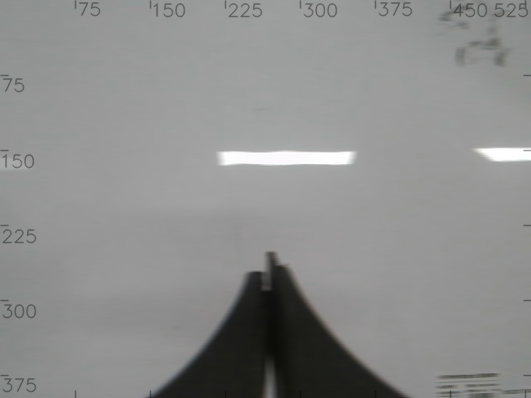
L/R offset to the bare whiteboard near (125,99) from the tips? 11.1 cm to the left
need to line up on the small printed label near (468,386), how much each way 16.9 cm to the right and 20.7 cm down
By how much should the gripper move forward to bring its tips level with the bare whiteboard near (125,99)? approximately 22.3 cm
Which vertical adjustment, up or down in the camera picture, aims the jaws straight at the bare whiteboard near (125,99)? up
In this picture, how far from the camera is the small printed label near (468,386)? approximately 34.8 cm
